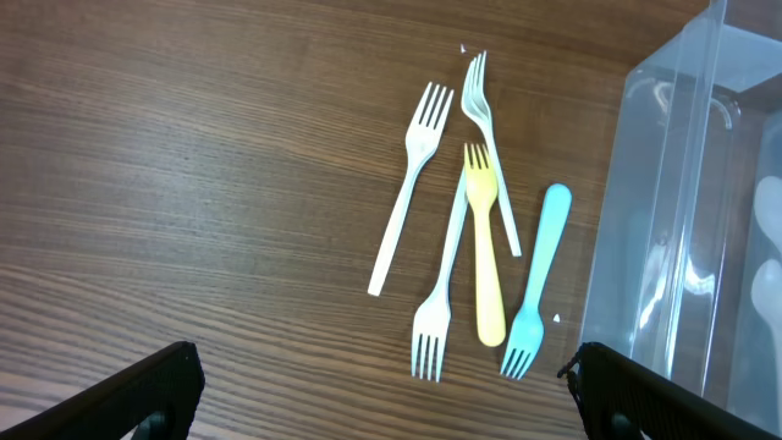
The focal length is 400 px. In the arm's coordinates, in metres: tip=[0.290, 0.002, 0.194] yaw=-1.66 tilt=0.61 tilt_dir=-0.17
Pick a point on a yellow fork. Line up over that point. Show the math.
Yellow fork: at (479, 171)
Spot straight below the gripper: (374, 305)
Error right in the picture ≈ 0.081 m
Error up in the picture ≈ 0.106 m
Picture right, in the arm's axes = (cos(yaw), sin(yaw)) = (cos(-1.66), sin(-1.66)) = (-0.089, -0.996)
Picture up, in the arm's axes = (-sin(yaw), cos(yaw)) = (0.996, -0.089)
Move = error right × picture right + error up × picture up = 0.081 × (-0.089, -0.996) + 0.106 × (0.996, -0.089) = (0.098, -0.090) m
Target = tip + move = (0.290, 0.002) + (0.098, -0.090) = (0.388, -0.088) m
Distance to move = √(0.098² + (-0.090)²) = 0.133 m
Lined up already (within 0.02 m)? 0.133 ≥ 0.02, so no
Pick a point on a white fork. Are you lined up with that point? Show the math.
White fork: at (424, 132)
Spot straight below the gripper: (374, 305)
Error right in the picture ≈ 0.037 m
Error up in the picture ≈ 0.136 m
Picture right, in the arm's axes = (cos(yaw), sin(yaw)) = (cos(-1.66), sin(-1.66)) = (-0.089, -0.996)
Picture up, in the arm's axes = (-sin(yaw), cos(yaw)) = (0.996, -0.089)
Move = error right × picture right + error up × picture up = 0.037 × (-0.089, -0.996) + 0.136 × (0.996, -0.089) = (0.132, -0.049) m
Target = tip + move = (0.290, 0.002) + (0.132, -0.049) = (0.422, -0.047) m
Distance to move = √(0.132² + (-0.049)²) = 0.141 m
Lined up (within 0.02 m)? 0.141 ≥ 0.02, so no
